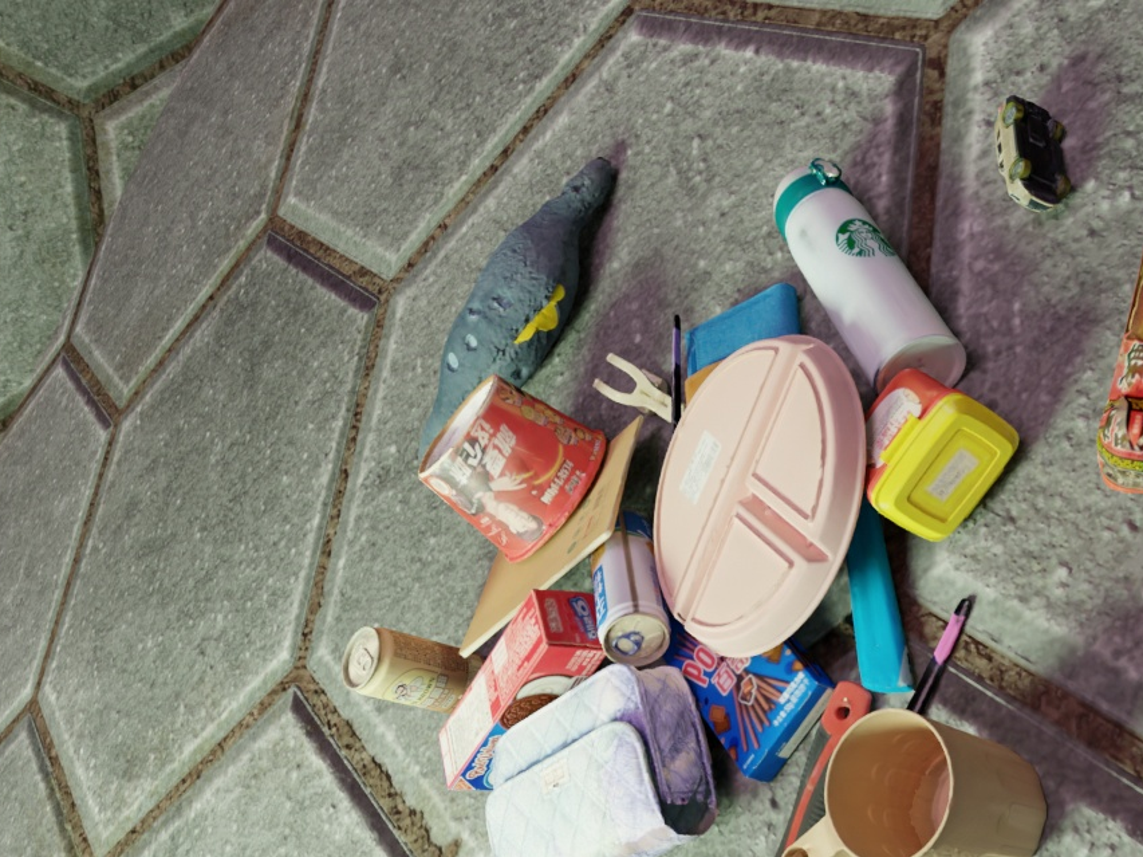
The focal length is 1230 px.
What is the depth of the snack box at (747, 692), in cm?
87.7
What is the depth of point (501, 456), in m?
0.985
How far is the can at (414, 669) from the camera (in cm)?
106.5
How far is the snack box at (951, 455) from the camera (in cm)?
79.3
